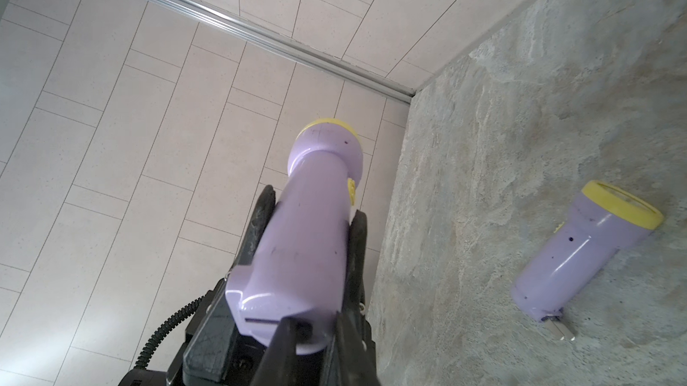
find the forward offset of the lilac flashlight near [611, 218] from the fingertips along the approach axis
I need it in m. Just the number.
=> 0.12
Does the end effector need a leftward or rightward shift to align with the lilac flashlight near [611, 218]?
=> right
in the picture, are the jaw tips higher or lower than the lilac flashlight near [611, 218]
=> lower
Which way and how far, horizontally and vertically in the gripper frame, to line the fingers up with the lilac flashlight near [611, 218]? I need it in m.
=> 0.23 right; 0.05 down
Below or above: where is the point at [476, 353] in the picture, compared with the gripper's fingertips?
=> below
